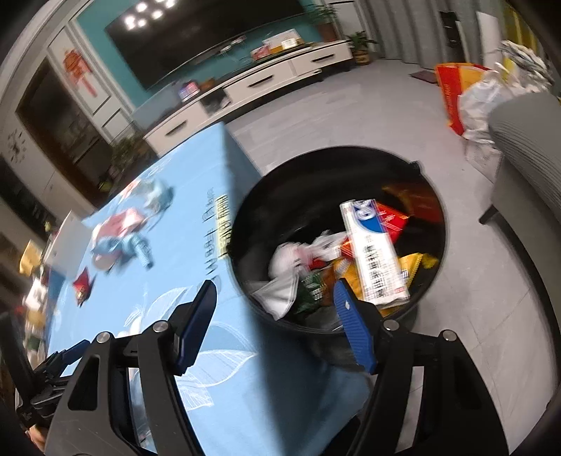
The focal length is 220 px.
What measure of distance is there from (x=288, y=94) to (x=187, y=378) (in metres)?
1.992

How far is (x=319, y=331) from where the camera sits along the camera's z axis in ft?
0.451

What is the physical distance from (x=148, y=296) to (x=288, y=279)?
7.71 inches

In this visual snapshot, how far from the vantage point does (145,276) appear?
0.273 metres

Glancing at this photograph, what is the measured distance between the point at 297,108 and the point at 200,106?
827 millimetres

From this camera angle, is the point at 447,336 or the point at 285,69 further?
the point at 285,69

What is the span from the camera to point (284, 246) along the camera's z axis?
301 millimetres

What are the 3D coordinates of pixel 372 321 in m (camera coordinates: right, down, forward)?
(0.040, 0.039, 0.078)

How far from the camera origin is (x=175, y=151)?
1.754 ft

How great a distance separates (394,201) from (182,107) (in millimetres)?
1843

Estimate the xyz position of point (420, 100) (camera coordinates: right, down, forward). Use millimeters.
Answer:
(899, -801, 955)

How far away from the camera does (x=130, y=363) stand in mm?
57

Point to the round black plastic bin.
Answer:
(336, 238)

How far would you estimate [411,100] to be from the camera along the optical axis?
0.986 meters

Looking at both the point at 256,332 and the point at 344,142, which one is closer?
the point at 256,332

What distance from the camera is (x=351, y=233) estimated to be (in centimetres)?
23.4

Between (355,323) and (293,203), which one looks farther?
(293,203)

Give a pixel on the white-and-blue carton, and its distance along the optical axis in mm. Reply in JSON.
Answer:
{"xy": [373, 252], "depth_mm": 208}

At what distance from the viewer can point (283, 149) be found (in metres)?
1.118
